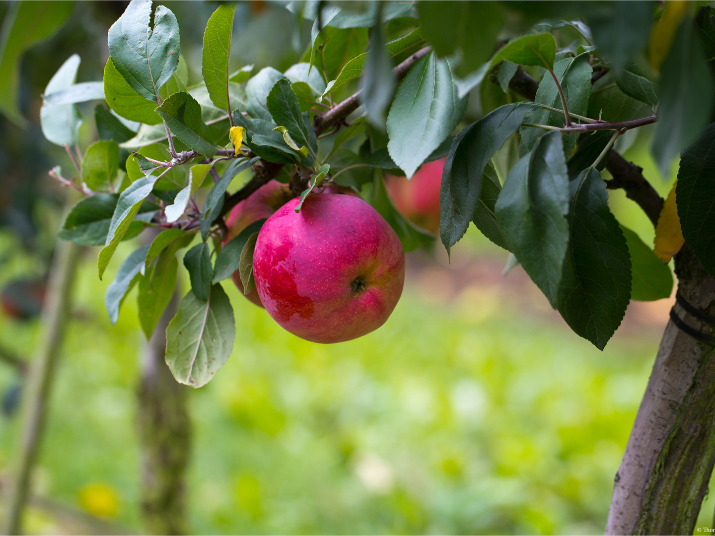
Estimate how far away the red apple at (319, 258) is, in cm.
150.8
